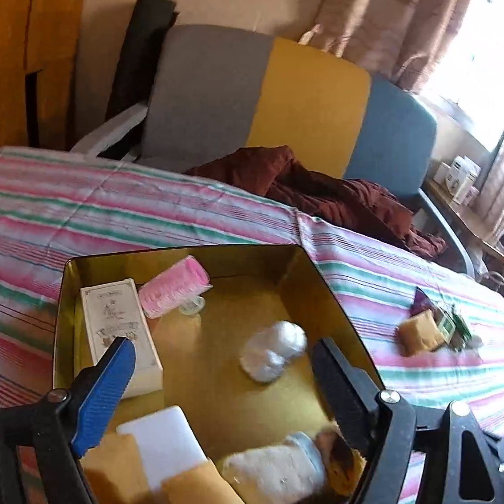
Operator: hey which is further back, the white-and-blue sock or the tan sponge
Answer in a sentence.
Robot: The tan sponge is deeper.
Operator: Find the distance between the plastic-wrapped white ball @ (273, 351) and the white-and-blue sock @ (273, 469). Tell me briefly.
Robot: Best guess: 113 millimetres.
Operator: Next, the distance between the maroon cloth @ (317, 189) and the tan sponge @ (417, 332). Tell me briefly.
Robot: Somewhere around 398 millimetres.
